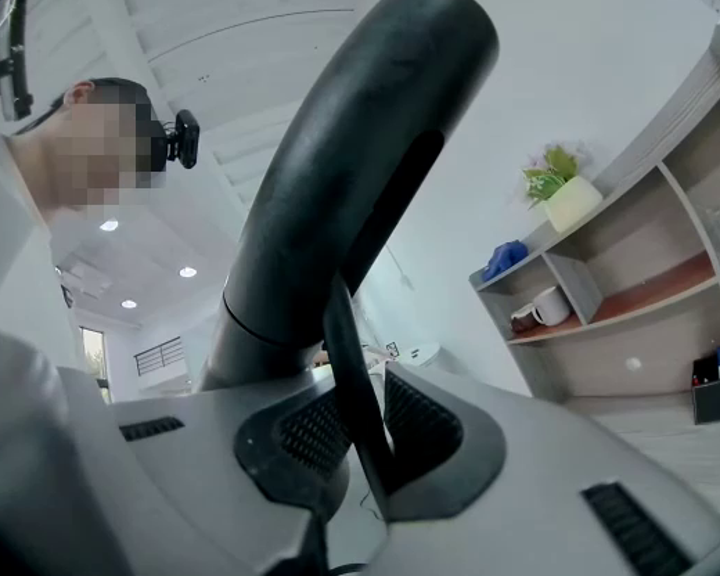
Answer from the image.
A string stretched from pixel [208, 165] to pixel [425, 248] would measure 173.2 cm.
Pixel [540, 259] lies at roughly 50.6 cm from the camera.
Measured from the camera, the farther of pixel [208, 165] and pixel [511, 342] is pixel [208, 165].
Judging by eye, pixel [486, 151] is 52.8 cm from the camera.
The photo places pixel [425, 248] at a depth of 124.1 cm.
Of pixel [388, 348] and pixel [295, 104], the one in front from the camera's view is pixel [295, 104].
